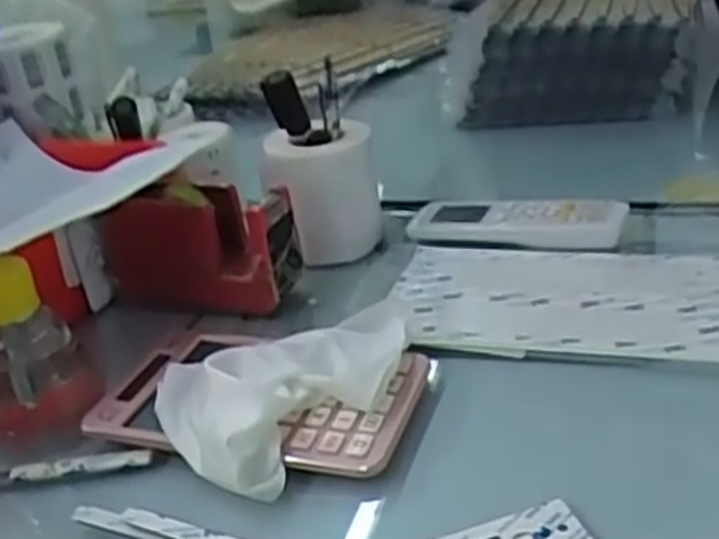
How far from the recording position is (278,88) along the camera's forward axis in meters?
0.68

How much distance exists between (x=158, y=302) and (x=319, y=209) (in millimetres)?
137

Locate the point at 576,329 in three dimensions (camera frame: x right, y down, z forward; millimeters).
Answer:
(130, 36, 548)

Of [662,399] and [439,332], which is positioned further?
[439,332]

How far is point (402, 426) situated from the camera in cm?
48.2

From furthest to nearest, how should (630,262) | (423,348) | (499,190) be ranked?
(499,190)
(630,262)
(423,348)

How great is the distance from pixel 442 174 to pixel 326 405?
1.884 feet

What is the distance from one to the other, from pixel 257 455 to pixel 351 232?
0.29 meters

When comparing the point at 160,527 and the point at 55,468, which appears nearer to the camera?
the point at 160,527

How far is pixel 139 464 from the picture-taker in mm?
497

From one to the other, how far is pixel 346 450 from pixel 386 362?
6.5cm

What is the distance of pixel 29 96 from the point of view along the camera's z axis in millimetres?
801

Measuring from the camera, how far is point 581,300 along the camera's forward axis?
583mm

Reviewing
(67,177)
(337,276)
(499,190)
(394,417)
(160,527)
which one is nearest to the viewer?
(160,527)

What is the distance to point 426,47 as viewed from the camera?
1236 millimetres

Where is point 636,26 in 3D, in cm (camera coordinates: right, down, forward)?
(25.5, -22.3, 83.6)

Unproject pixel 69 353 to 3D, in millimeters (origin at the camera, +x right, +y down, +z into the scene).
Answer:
(-171, 49, 545)

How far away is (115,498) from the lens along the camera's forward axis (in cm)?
48.9

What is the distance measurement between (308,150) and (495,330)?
0.20 m

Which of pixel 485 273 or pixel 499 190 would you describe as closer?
pixel 485 273

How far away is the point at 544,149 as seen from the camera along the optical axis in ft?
3.17

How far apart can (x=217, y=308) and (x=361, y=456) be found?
0.22 m

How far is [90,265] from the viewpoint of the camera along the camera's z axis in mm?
667
